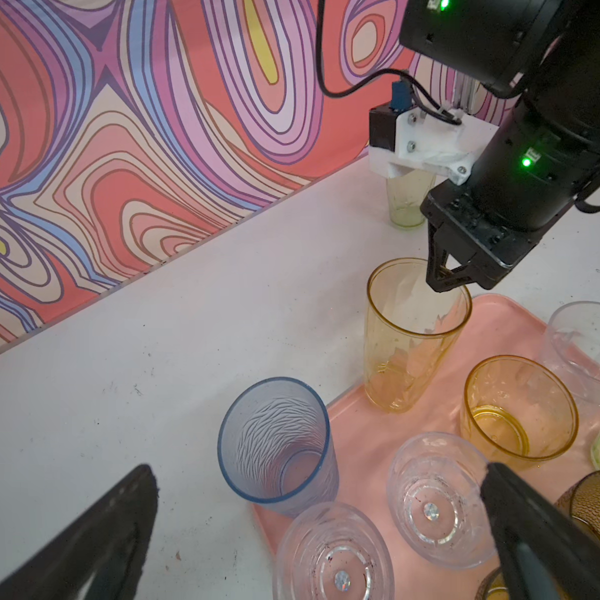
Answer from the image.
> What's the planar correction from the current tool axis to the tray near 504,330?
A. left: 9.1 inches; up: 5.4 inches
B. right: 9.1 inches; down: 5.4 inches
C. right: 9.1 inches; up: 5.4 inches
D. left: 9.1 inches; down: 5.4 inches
B. right: 9.1 inches; down: 5.4 inches
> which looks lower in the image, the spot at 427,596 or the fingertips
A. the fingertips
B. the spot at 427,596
B. the spot at 427,596
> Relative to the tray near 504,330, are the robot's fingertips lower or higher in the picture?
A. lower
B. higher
A. lower
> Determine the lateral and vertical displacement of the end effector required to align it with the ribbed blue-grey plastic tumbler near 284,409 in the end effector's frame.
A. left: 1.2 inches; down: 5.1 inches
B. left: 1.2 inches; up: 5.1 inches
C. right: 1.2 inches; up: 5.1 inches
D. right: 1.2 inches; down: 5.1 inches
A. left: 1.2 inches; down: 5.1 inches
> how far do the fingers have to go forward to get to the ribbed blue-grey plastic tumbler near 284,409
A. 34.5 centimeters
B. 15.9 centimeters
B. 15.9 centimeters
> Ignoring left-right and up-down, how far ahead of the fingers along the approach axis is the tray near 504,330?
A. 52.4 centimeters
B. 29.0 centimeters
B. 29.0 centimeters
